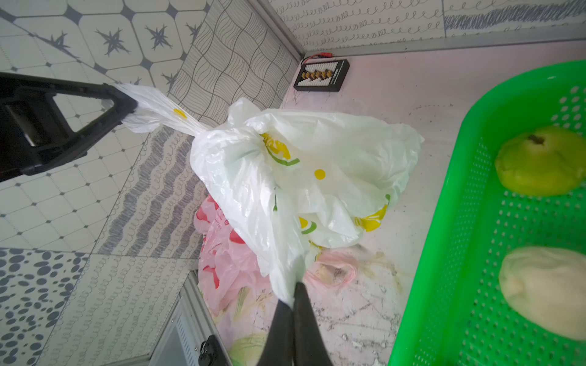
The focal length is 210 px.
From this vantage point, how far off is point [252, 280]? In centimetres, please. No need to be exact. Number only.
43
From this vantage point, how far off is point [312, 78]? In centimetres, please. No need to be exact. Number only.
52
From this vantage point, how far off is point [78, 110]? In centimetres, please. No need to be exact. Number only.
38
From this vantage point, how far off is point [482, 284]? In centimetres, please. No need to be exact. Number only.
25
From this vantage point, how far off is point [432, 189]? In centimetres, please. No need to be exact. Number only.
31
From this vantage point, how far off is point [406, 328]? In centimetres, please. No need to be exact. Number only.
20
